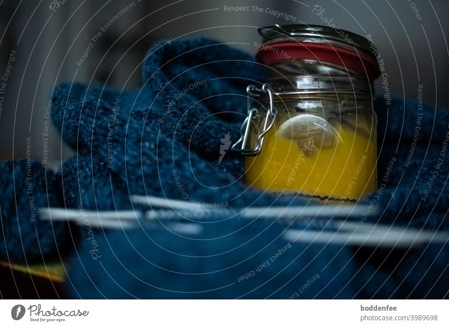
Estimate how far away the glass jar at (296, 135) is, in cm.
26.6
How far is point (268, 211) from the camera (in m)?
0.240
